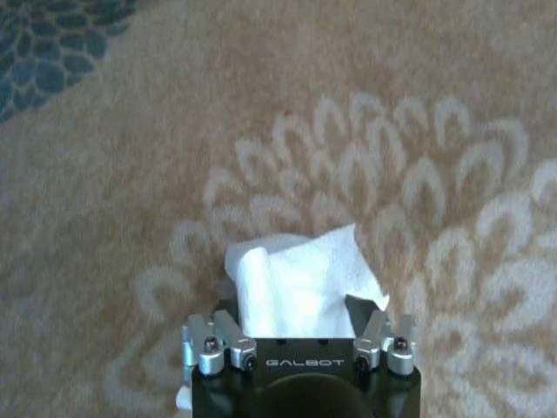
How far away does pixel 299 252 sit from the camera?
0.237 metres

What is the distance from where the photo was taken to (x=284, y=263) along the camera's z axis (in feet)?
0.766

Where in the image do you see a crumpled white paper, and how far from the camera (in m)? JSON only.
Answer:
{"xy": [300, 274], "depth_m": 0.232}
